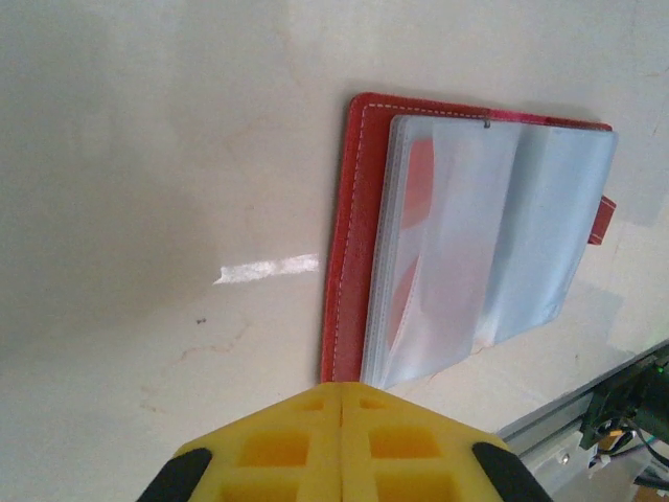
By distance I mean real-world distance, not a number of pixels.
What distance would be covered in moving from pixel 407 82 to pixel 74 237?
0.323 feet

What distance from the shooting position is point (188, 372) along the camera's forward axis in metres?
0.116

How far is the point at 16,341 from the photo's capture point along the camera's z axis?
0.290 feet

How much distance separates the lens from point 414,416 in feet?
0.238

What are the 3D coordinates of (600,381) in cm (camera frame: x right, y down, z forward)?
(23.5, 11.6, 36.0)

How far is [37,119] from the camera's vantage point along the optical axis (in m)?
0.077

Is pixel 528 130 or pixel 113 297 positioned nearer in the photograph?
pixel 113 297

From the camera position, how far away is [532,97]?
6.36 inches

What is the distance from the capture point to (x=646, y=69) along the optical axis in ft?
0.680

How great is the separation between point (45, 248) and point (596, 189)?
209mm

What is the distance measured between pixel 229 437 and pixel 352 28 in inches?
3.96

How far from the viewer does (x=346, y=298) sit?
136 millimetres

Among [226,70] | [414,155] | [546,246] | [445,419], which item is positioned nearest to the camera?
[445,419]

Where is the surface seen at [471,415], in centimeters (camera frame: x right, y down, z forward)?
(7.7, 9.3, 23.0)

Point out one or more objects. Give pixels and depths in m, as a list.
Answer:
- card holder [470, 242]: 0.152 m

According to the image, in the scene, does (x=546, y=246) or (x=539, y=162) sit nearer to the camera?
(x=539, y=162)

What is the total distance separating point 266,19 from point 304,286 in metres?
0.073

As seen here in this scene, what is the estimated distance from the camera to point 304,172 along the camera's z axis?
4.51 inches
